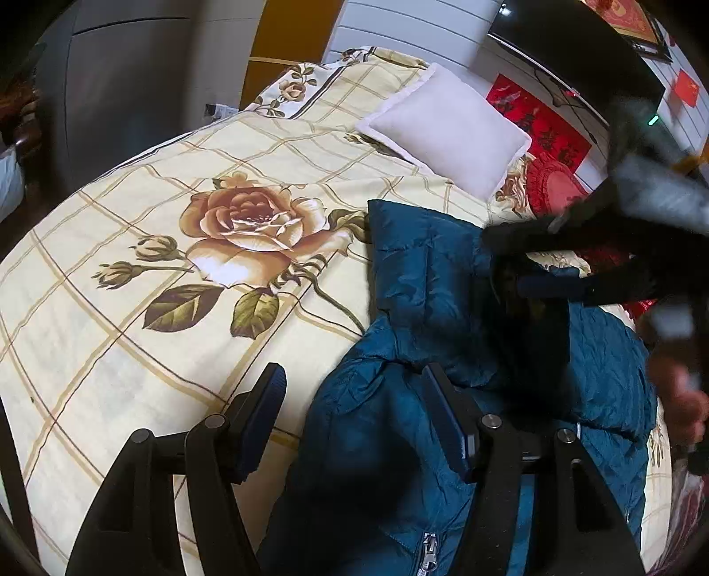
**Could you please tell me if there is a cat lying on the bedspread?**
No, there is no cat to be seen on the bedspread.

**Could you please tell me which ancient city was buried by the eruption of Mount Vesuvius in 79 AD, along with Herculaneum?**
Pompeii was buried by that eruption along with Herculaneum.

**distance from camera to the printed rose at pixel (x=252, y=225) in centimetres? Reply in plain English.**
The printed rose at pixel (x=252, y=225) has a depth from the camera of 26.5 centimetres.

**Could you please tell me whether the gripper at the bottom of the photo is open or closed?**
The gripper is open, with its two black fingers apart.

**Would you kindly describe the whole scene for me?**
The photo shows a room with a bed covered in a cream bedspread that has crossing lines and a floral pattern. A blue-teal puffer jacket and a pale pillow lie on it, with a dark screen and red decorations near the white wall behind. Black gripper fingers reach in from the bottom, and a blurry dark device and part of a hand are visible on the right.

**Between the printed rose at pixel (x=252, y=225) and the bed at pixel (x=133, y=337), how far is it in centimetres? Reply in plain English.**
Straight-line distance, the bed at pixel (x=133, y=337) to the printed rose at pixel (x=252, y=225): 16.6 centimetres.

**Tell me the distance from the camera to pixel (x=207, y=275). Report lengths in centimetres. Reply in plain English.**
The camera is separated from pixel (x=207, y=275) by 20.8 centimetres.

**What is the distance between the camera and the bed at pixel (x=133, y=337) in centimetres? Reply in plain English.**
The camera depth at the bed at pixel (x=133, y=337) is 15.0 centimetres.

